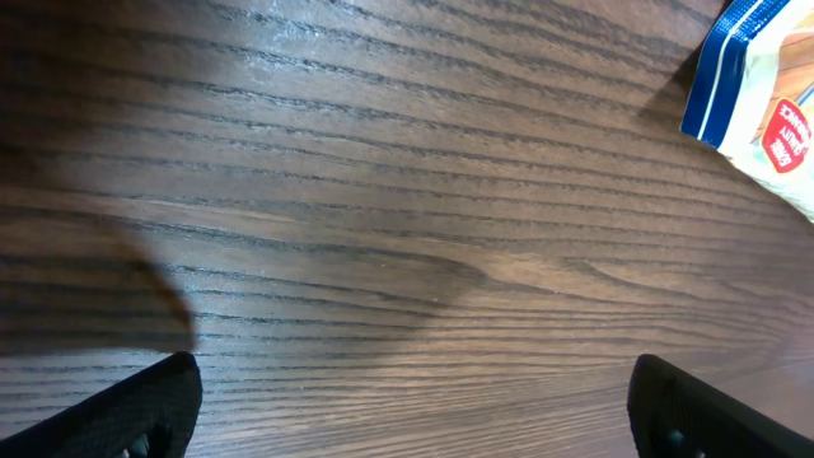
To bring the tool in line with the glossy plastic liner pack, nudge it right.
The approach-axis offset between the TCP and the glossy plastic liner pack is 7.3cm.
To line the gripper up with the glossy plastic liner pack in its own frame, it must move 6.8cm up.
